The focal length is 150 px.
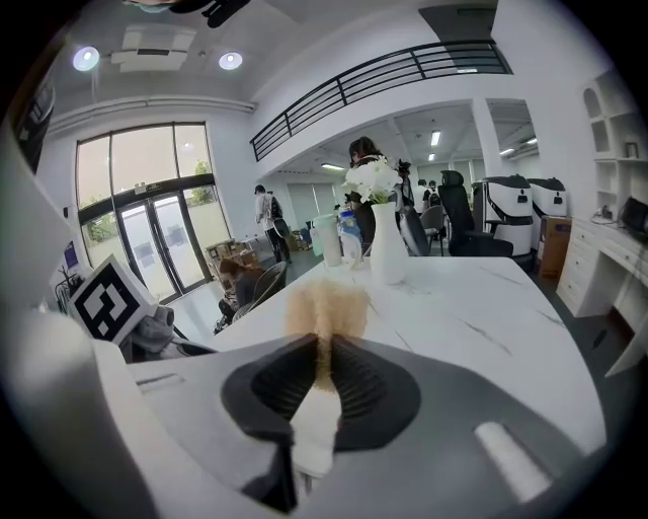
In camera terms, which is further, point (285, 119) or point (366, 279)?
point (285, 119)

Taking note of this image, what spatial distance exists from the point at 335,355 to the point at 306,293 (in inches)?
2.15

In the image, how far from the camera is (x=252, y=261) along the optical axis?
3.475 meters

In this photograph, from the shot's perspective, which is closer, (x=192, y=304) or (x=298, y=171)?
(x=192, y=304)

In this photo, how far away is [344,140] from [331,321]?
4.077 meters

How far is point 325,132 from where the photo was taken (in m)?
2.585

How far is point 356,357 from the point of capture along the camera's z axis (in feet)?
0.243

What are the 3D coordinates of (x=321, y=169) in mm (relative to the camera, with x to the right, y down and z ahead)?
(-107, -3177, 5010)

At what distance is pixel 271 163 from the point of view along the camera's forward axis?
11.808 ft

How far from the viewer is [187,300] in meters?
2.633

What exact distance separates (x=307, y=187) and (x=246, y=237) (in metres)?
2.933

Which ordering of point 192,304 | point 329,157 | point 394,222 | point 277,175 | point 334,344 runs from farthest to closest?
point 277,175 > point 329,157 > point 192,304 > point 394,222 > point 334,344

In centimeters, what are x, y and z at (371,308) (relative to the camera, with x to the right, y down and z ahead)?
(10.1, 10.9, 31.5)

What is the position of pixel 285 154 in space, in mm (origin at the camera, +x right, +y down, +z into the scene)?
(-971, -2560, 3271)

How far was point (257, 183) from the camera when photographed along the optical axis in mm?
4150

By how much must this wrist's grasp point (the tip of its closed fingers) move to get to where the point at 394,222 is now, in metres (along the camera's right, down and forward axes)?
(0.175, -0.139, 0.235)

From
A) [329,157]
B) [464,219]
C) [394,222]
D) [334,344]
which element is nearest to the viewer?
[334,344]

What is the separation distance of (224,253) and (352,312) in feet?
10.435

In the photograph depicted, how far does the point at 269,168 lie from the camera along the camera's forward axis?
12.151 feet

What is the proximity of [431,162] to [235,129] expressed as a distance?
6.364 metres

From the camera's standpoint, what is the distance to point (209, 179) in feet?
10.724

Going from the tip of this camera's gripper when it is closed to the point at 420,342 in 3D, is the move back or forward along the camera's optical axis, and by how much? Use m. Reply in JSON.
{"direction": "forward", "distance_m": 0.096}

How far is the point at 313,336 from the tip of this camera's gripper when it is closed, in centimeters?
0.5

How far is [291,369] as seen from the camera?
7.5 centimetres

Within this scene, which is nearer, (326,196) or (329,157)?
(329,157)

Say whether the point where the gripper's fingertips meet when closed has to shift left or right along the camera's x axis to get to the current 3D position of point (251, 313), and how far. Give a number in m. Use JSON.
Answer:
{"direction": "left", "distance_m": 0.198}

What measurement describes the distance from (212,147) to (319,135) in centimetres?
299.7
